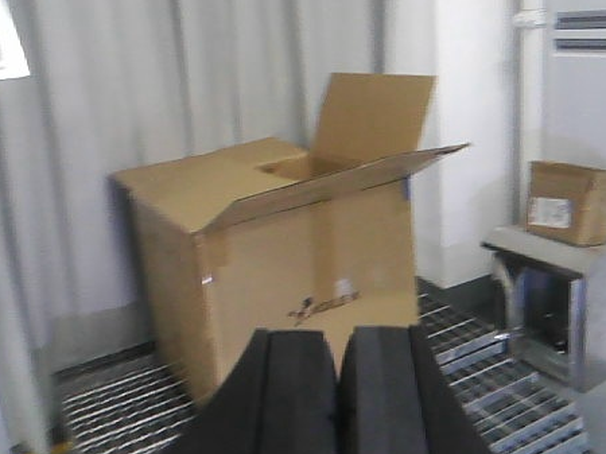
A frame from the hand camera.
The range from the camera to point [551, 435] is 141 centimeters.
Relative to the camera, point [97, 303] sits at a depth of 181 centimeters.
Between point [558, 299] and point [209, 275], the one closer to the camera is point [209, 275].
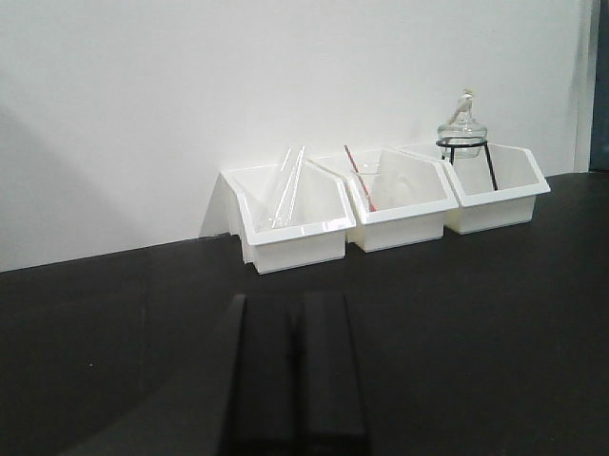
The range from the camera to point [274, 72] is 79 centimeters.
Relative to the camera, point [136, 424] sits at a depth of 7 centimeters.
Between point [210, 305] and point [98, 121], the one closer to the camera is point [210, 305].
